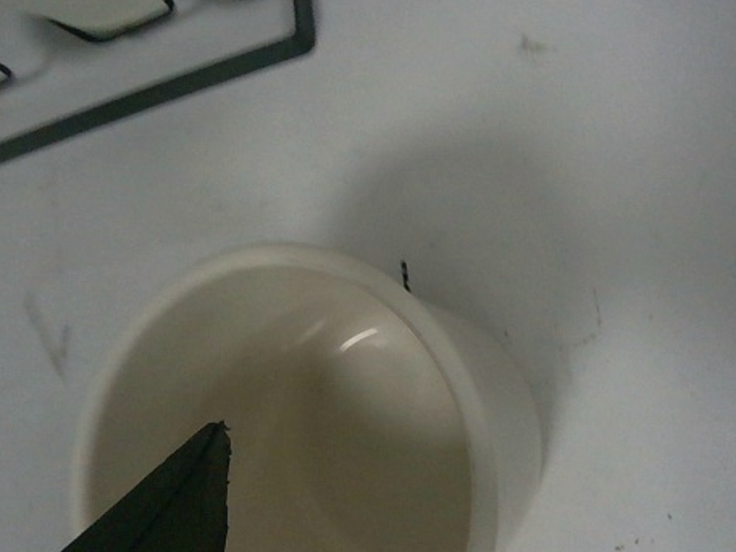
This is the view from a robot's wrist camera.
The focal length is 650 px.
The actual distance between the cup seen at (301, 452) and the spot at (226, 23) is close to 169 millimetres.
Of the two, the spot at (628, 504) and the cup seen at (301, 452), the one nearest the camera is the spot at (628, 504).
From where the picture was taken, the spot at (685, 397) is about 178 millimetres away.
The spot at (162, 347) lies at roughly 157 millimetres from the camera.
The camera is separated from the spot at (112, 318) by 263 millimetres.
The spot at (260, 363) sits 205 millimetres from the camera.
The spot at (719, 278) appears at a camera distance of 180 millimetres.
In camera coordinates, the spot at (226, 23) has a depth of 261 millimetres.
